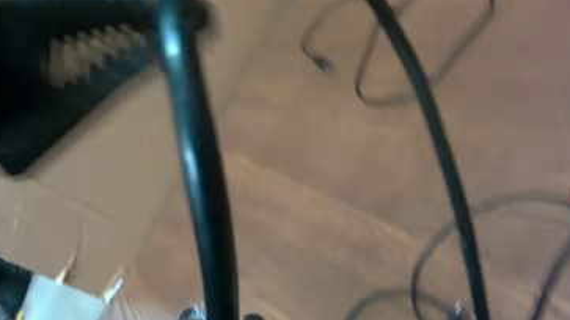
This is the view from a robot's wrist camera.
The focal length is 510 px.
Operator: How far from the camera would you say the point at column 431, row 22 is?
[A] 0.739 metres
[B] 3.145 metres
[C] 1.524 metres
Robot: A
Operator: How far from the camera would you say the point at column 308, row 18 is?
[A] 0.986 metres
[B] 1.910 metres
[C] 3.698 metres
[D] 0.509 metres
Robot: A
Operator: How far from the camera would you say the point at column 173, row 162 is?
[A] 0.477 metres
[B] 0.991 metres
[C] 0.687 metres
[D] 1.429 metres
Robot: B
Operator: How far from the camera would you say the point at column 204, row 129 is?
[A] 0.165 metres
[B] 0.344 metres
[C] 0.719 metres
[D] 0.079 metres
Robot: D
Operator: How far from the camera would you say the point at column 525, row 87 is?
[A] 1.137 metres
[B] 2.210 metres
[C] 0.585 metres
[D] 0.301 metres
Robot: C
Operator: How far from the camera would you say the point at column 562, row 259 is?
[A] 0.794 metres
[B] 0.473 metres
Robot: B
